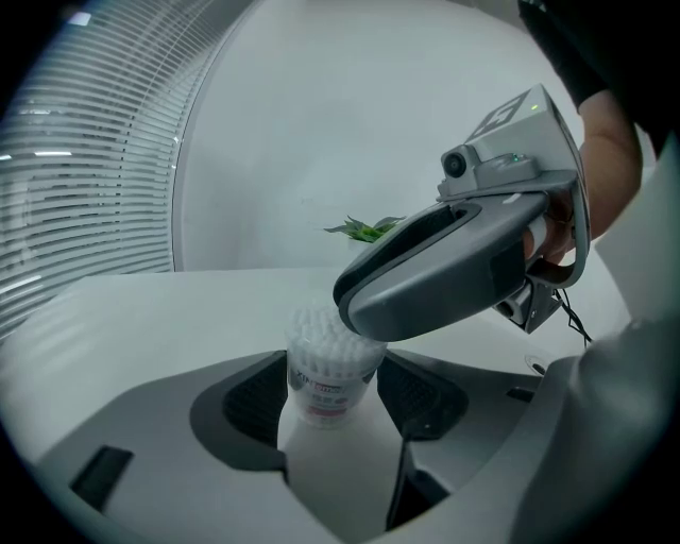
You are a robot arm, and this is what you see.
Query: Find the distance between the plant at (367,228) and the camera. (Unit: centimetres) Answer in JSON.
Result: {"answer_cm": 32.4}
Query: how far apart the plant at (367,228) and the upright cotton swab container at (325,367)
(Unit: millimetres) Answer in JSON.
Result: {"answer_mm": 296}
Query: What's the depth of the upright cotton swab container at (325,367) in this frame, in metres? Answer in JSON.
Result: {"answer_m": 0.068}
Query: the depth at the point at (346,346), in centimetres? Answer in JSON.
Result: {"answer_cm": 7.1}
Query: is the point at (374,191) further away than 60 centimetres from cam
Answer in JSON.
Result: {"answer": false}
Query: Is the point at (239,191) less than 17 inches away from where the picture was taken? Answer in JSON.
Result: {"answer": false}
